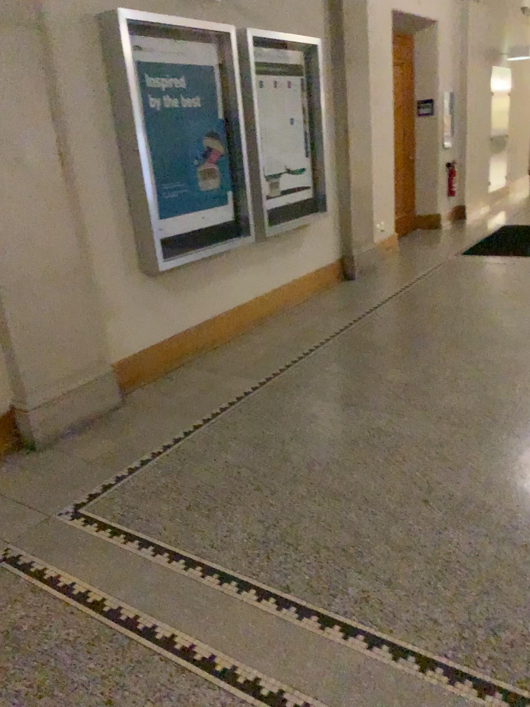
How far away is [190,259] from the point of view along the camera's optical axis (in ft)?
13.4

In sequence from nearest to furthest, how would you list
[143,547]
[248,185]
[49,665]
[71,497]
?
[49,665]
[143,547]
[71,497]
[248,185]

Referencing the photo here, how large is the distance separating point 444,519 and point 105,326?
228 cm

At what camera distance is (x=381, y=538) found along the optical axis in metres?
2.20

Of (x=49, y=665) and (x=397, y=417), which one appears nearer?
(x=49, y=665)

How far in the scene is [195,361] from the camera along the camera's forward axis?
4168 millimetres

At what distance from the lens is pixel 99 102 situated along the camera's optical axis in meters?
3.41

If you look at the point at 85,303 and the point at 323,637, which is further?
the point at 85,303

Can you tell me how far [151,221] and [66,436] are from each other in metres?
1.42

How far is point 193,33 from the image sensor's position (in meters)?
3.85

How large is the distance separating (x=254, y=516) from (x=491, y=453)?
1.14 m

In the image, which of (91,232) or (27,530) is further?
(91,232)

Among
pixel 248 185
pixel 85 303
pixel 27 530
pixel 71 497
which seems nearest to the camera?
pixel 27 530

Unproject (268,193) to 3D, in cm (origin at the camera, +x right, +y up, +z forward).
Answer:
(3, 125, 480)

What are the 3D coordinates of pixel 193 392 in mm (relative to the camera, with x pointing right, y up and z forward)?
(-442, -291, 3662)

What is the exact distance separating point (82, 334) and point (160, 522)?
1380 millimetres

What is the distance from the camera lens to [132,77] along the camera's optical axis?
340 cm

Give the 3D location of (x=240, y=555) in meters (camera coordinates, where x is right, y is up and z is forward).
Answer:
(-0.09, -0.78, 2.17)

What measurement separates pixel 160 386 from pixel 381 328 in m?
1.76

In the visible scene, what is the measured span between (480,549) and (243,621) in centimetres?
88

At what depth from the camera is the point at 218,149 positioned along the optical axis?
4.22m

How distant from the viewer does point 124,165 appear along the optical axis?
11.6 feet

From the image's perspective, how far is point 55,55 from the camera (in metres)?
3.07
